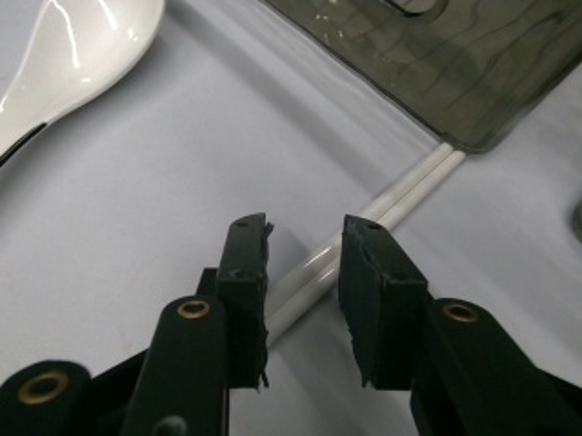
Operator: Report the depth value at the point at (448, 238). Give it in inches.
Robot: About 4.8 inches
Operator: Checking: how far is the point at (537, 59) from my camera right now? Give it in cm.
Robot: About 9.6 centimeters
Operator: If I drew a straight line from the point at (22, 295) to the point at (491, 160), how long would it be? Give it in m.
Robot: About 0.149 meters
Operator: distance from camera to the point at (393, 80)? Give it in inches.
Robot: About 5.1 inches
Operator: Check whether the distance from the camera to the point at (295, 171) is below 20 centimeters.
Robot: Yes
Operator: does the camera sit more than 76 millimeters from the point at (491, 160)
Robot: Yes
